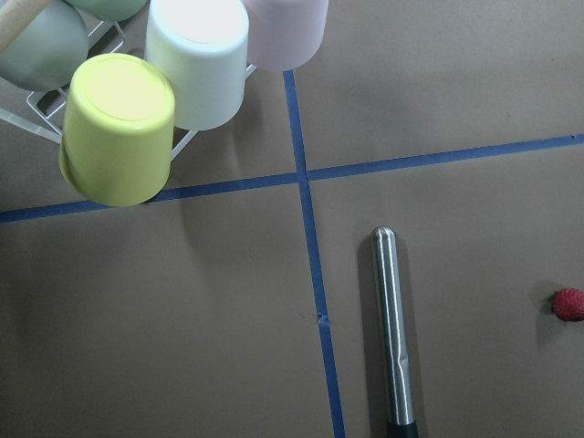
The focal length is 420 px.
The surface at (116,376) to the surface at (63,388), how far in m?
0.048m
Compute the depth of the surface at (540,119) in camera coordinates. Measure in m.
0.406m
What's the distance from my viewpoint to the surface at (287,119) in m?
0.398m
Need depth of the surface at (63,388) from the camera. Measure in m.
0.379m
distance from camera to the surface at (252,79) in m?
0.398m
How far is the surface at (312,51) from me, looking through this camera in m?
0.319m
